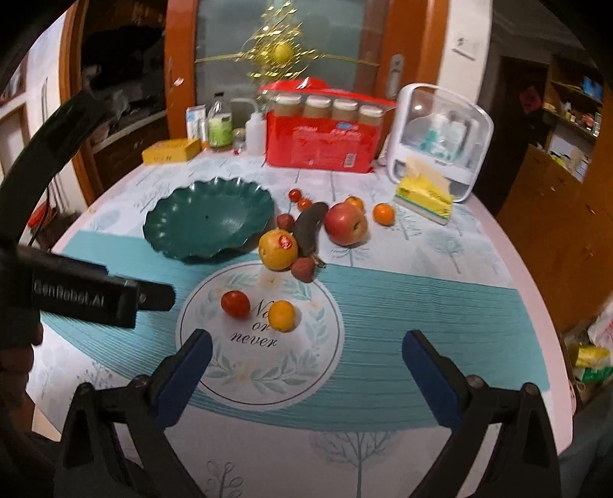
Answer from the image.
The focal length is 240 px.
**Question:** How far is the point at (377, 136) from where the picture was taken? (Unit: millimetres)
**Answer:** Close to 510 millimetres.

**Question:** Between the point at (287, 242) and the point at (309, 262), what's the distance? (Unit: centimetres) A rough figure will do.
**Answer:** Roughly 4 centimetres.

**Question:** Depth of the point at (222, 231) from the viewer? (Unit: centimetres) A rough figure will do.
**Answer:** Maybe 36 centimetres.

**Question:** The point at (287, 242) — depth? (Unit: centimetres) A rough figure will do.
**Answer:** I'd say 30 centimetres.

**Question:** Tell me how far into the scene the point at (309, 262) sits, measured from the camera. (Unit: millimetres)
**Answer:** About 305 millimetres from the camera.

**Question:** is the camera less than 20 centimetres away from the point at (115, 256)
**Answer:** no

